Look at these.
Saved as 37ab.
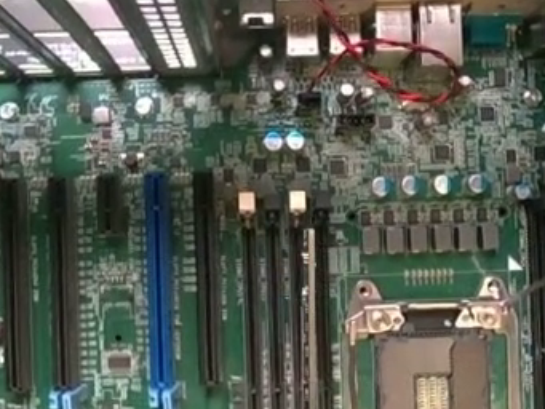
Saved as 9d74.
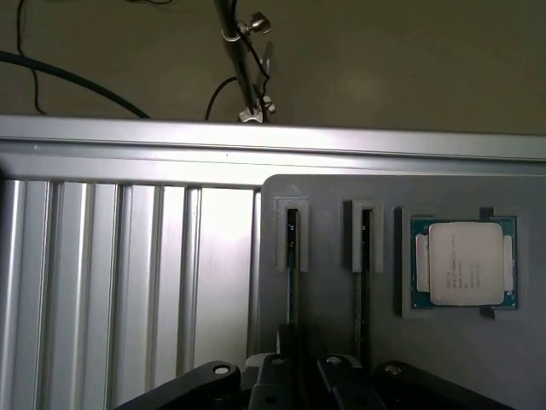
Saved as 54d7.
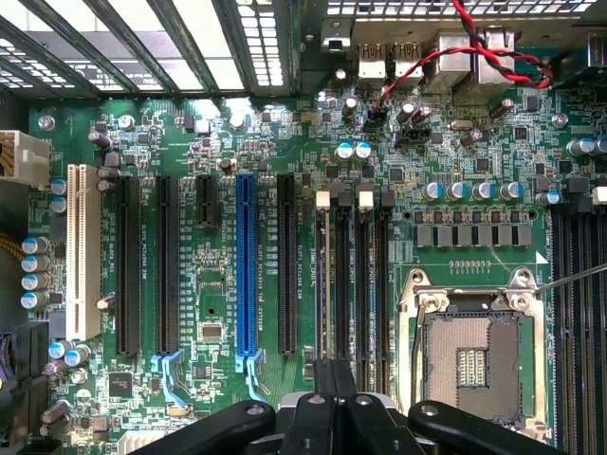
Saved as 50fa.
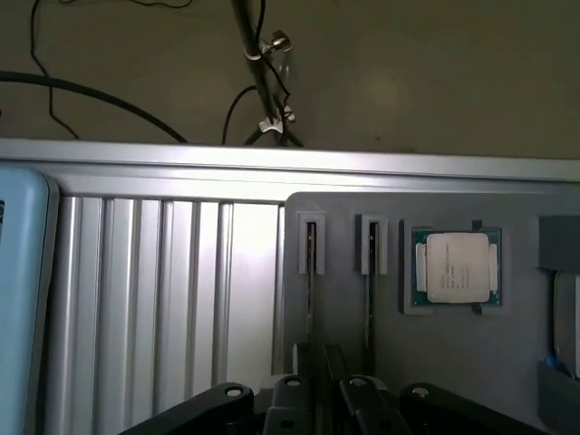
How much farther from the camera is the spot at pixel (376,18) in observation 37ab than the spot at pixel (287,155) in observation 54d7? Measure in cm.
5.7 cm

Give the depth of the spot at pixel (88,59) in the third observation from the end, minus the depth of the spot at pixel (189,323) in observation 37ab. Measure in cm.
80.7 cm

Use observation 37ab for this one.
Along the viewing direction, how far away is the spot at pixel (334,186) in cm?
Around 27.4 cm

